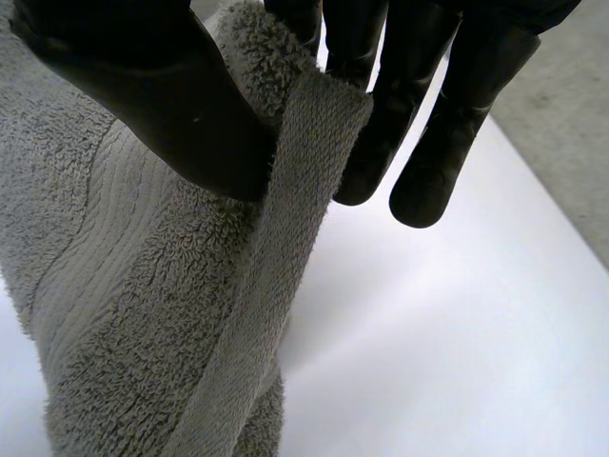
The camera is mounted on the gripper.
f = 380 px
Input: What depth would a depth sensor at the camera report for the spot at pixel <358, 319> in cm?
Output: Approx. 32.0cm
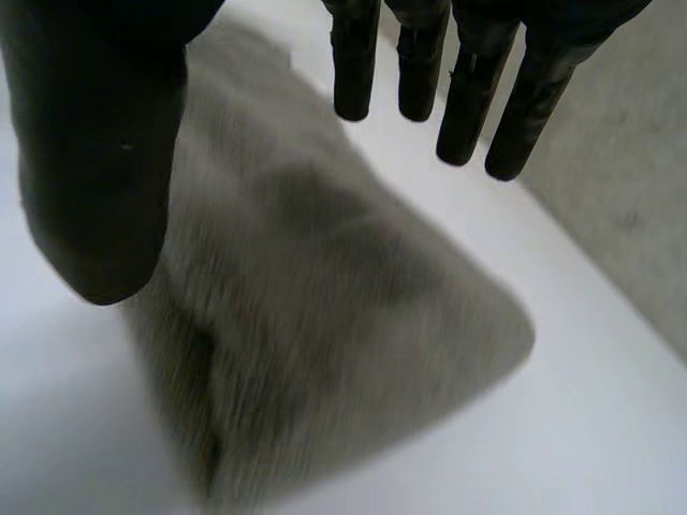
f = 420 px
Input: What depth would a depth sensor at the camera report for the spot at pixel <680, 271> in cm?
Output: Approx. 54.1cm
